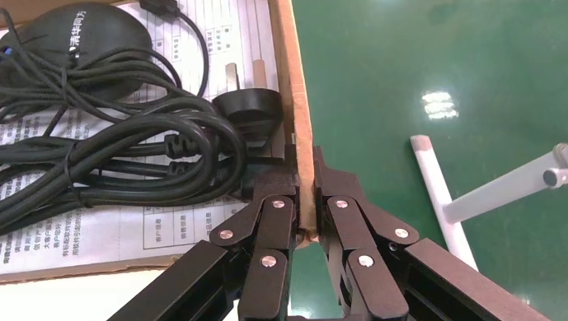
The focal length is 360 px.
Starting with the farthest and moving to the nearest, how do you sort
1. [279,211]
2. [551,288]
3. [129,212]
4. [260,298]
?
[551,288], [129,212], [279,211], [260,298]

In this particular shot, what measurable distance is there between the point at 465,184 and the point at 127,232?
0.966ft

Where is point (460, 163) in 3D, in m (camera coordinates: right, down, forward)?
(0.170, 0.003, 0.346)

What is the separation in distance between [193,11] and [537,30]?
40.0 centimetres

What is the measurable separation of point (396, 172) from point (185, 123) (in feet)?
0.778

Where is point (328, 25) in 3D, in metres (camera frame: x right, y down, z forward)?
(0.048, -0.148, 0.388)

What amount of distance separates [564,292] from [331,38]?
0.323 meters

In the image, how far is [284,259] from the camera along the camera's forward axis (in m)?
0.090

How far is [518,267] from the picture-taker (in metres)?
0.318

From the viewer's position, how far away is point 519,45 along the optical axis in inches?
15.86

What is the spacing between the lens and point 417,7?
40.5 centimetres

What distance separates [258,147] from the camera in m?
0.183

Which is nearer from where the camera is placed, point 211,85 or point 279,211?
point 279,211

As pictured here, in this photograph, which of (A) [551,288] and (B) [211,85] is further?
(A) [551,288]

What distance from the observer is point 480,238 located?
32.2 cm

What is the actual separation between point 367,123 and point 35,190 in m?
0.277

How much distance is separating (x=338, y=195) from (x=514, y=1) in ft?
1.468

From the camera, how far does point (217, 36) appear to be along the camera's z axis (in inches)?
9.15

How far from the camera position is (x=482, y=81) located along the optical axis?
0.382 metres

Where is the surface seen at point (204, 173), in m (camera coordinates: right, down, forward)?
(-0.035, 0.006, 0.162)

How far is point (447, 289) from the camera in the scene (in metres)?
0.084

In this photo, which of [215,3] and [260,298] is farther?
[215,3]

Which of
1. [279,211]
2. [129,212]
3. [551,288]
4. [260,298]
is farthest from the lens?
[551,288]
